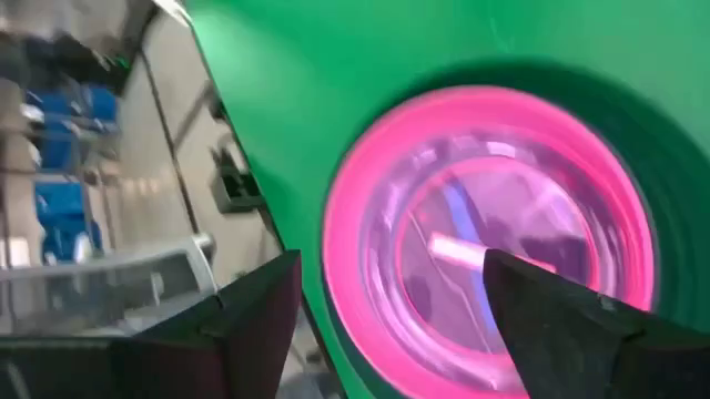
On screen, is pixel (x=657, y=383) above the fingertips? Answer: No.
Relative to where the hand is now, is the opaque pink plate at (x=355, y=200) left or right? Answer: Left.
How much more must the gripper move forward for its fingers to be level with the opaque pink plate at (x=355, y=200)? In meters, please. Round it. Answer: 0.15 m.
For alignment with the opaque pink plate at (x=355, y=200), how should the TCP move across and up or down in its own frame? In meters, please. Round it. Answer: 0.01 m left and 0.04 m down.
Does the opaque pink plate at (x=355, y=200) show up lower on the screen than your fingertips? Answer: No.
